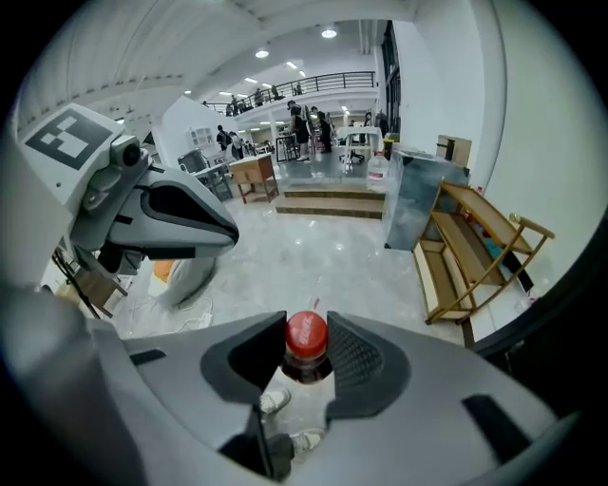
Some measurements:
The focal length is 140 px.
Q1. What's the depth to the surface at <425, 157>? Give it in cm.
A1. 97 cm

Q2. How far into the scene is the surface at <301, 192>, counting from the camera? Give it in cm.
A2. 213 cm

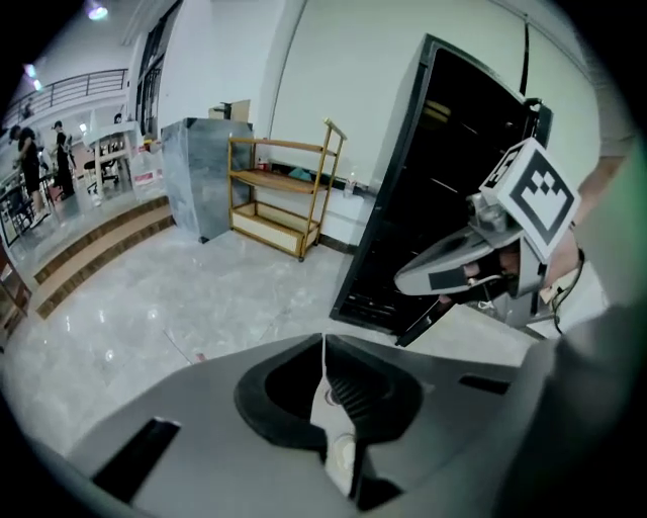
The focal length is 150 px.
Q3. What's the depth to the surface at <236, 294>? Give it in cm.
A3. 72 cm

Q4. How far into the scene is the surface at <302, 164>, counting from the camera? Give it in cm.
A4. 110 cm

